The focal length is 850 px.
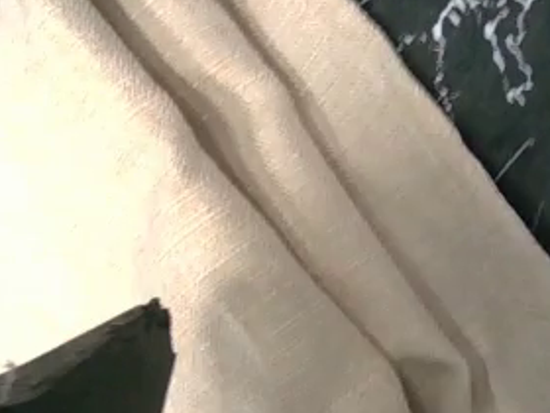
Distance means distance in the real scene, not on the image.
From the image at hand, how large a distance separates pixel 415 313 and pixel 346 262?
0.02m

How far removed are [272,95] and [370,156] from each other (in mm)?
25

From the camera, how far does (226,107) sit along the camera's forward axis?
18.6 centimetres

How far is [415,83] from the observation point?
0.17 metres

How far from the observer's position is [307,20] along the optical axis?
0.18 m

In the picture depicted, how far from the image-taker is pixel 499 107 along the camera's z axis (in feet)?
0.52

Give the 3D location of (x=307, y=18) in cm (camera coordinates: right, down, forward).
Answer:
(0.7, -3.9, 18.1)

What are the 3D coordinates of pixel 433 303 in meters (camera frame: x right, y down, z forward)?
(0.033, 0.020, 0.175)

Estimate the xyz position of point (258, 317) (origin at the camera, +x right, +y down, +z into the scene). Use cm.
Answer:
(-0.3, 2.2, 17.1)

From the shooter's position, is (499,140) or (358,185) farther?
(358,185)

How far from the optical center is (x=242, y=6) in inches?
7.55

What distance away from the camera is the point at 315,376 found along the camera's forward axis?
17.0 centimetres

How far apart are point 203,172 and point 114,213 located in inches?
1.10

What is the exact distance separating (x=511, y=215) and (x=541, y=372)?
0.03 metres

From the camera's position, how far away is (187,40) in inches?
7.32

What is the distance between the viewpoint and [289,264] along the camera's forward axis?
0.17 m

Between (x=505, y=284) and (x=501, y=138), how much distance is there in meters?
0.03

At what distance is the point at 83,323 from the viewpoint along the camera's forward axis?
0.22 meters
